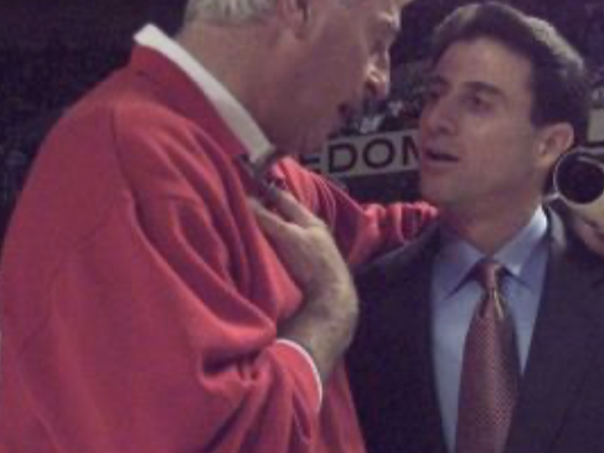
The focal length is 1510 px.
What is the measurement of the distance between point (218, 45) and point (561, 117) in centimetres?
60

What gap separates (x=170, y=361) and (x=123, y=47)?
2899cm

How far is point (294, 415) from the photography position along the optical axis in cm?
147

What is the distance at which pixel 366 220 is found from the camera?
2.26m

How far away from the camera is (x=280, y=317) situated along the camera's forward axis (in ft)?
5.32

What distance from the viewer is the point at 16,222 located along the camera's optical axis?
1.53 m

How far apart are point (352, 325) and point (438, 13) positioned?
93.8 ft

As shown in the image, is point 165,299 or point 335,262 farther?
point 335,262

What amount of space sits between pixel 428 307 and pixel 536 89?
333 mm

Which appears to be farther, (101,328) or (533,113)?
(533,113)

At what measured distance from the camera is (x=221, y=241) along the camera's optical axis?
1.52 metres

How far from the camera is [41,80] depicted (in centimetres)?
2919

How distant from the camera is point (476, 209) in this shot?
2064 mm

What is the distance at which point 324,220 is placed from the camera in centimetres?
216

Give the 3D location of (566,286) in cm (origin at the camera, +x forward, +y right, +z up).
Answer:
(196, 35, -8)

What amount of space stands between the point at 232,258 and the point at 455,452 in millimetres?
495

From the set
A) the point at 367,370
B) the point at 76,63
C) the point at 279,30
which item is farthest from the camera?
the point at 76,63

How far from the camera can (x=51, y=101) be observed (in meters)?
28.4

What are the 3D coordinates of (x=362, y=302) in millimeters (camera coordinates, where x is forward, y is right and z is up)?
(2029, 82, -101)

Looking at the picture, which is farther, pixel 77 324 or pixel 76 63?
pixel 76 63

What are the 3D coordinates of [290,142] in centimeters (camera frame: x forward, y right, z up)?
(173, -1, 10)

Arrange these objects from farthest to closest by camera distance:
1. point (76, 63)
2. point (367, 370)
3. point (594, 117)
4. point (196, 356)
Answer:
point (76, 63) → point (594, 117) → point (367, 370) → point (196, 356)

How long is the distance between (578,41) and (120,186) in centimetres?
2610
